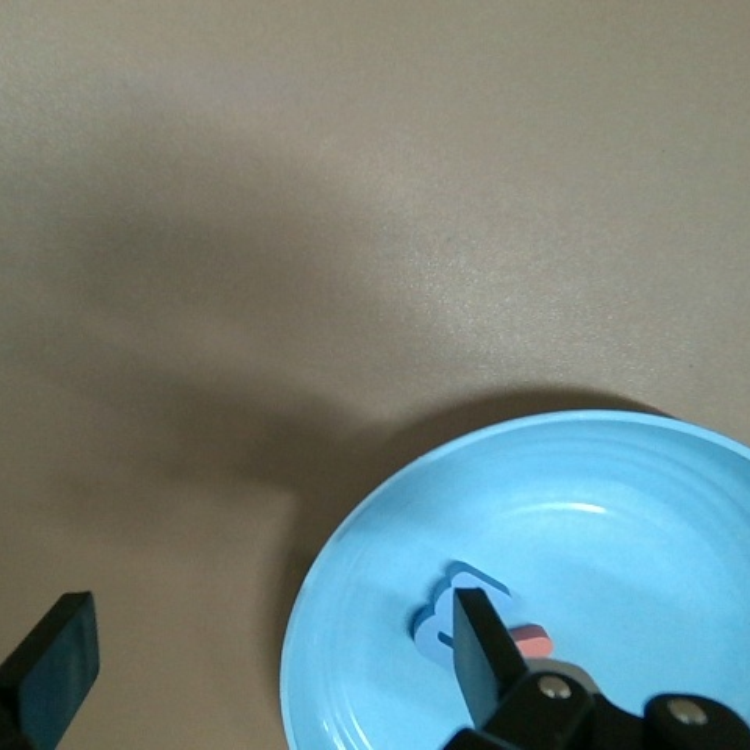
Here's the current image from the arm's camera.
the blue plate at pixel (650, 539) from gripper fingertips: 137 mm
